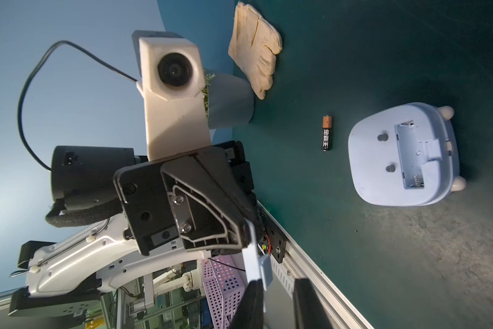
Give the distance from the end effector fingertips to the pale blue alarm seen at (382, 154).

The pale blue alarm seen at (382, 154) is 0.17 metres away.

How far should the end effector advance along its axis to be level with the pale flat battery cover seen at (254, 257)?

About 0.02 metres, forward only.

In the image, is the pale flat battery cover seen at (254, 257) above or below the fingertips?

In the image, the pale flat battery cover seen at (254, 257) is above the fingertips.

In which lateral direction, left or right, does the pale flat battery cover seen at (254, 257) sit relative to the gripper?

Going by the photo, left.

